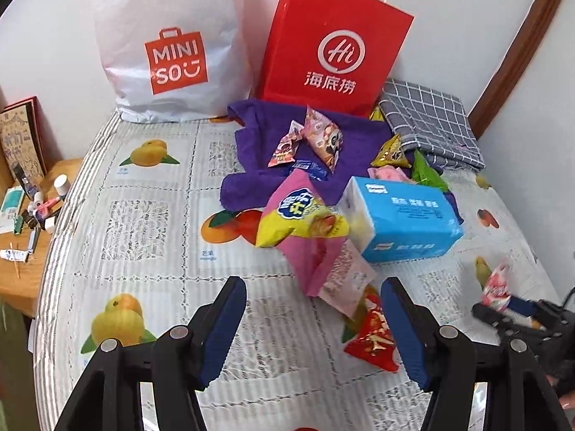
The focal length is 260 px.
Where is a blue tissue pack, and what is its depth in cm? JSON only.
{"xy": [402, 222], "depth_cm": 27.5}
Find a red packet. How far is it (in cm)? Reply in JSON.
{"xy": [372, 337], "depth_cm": 21.2}
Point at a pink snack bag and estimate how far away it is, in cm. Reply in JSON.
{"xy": [318, 243], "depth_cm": 24.8}
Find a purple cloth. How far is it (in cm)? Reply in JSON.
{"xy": [251, 184], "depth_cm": 28.3}
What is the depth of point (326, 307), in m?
0.24
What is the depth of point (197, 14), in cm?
23.6
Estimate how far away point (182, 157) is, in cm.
32.0
